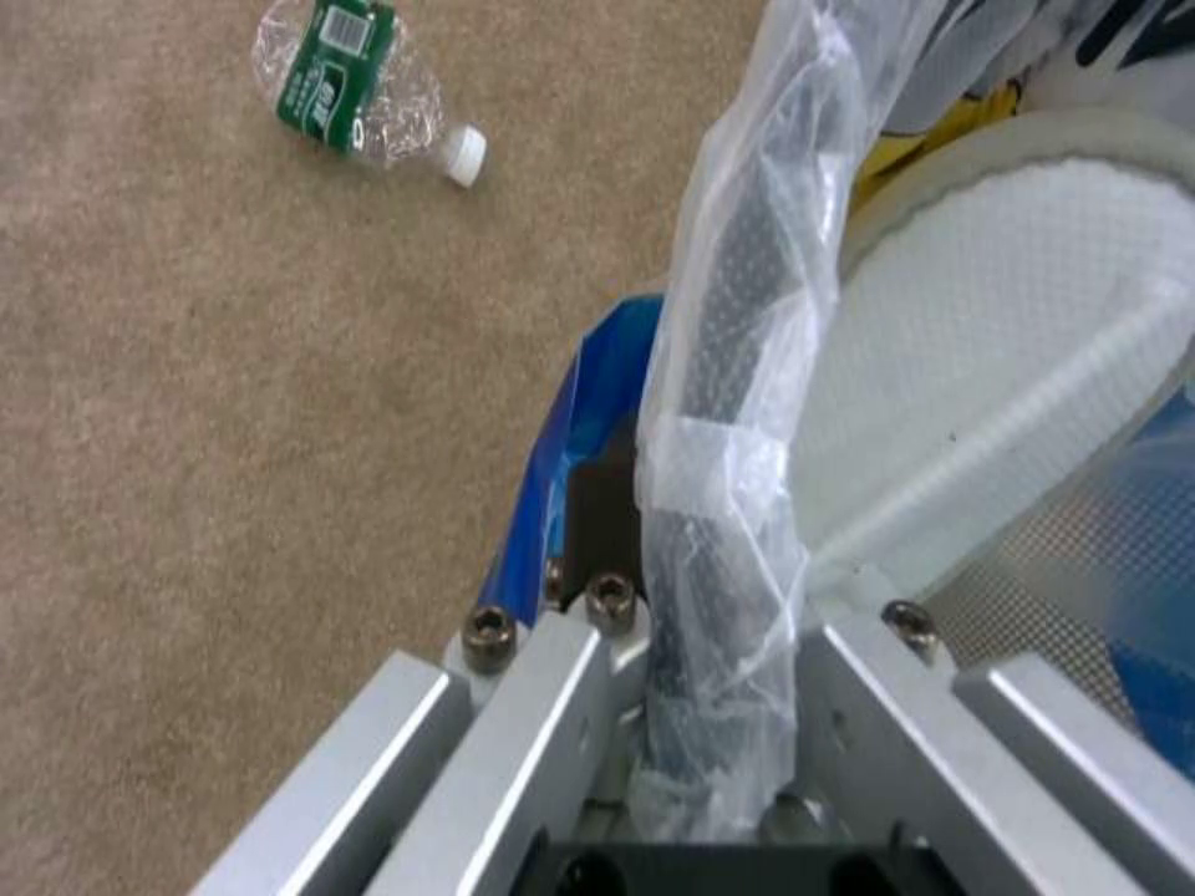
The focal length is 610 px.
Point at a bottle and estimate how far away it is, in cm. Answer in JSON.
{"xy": [342, 76], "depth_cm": 40.5}
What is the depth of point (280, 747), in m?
0.338
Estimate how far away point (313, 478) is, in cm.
37.7
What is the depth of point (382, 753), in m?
0.070
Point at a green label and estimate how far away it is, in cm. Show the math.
Pixel: (313, 110)
Edge pixels: (297, 53), (375, 83)
Span in the image = √((375 - 297)² + (83 - 53)²) = 84 px
Real span ≈ 5.5 cm
Depth = focal length · real span / span in the image = 610 · 5.5 / 84 = 39.9 cm
